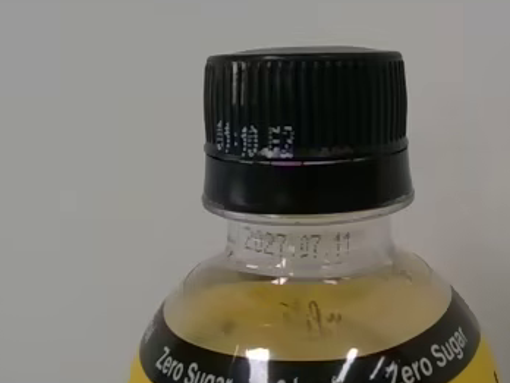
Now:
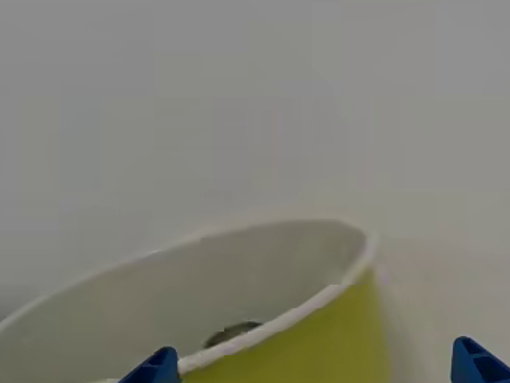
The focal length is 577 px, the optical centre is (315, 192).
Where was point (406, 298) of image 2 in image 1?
out of view
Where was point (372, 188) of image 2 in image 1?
out of view
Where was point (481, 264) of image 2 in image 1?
out of view
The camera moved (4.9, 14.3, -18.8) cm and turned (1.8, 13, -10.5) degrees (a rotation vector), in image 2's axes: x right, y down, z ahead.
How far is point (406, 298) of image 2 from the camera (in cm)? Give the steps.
Same point in image 1: out of view, so can't triangulate
Depth ~ 39.8 cm
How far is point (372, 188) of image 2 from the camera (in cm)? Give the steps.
Same point in image 1: out of view, so can't triangulate
Depth ~ 37.7 cm
